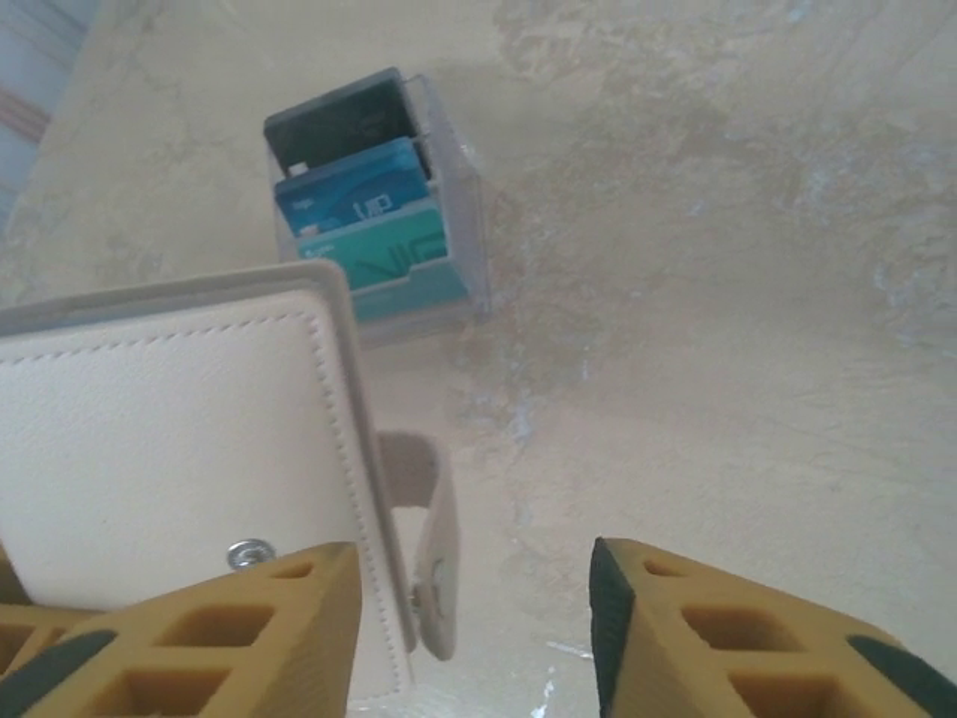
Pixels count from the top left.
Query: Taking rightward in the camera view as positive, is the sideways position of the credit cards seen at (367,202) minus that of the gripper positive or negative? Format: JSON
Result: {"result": "negative"}
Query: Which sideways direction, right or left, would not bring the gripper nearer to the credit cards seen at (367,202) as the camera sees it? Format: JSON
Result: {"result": "right"}
